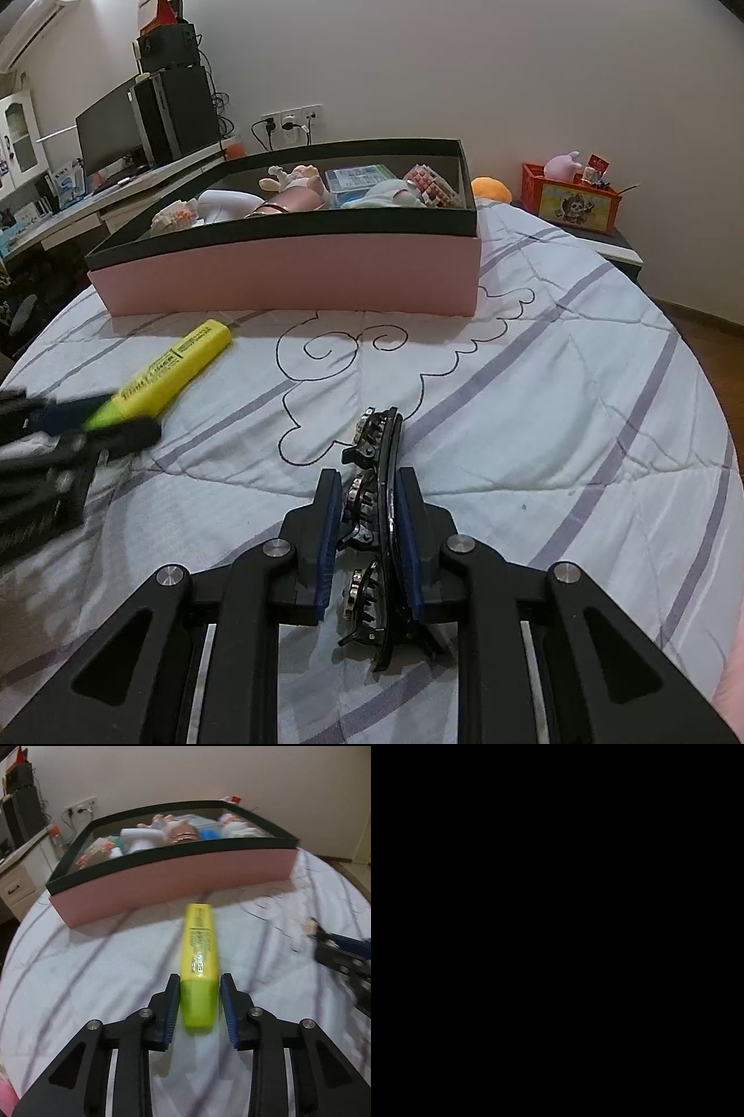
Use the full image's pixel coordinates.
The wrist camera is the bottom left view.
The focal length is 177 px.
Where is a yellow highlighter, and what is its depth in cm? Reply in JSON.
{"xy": [200, 945], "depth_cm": 12.5}
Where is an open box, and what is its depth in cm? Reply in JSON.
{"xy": [175, 886], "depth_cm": 16.4}
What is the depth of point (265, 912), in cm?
16.4
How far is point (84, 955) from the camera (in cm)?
13.2
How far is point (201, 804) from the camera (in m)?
0.291
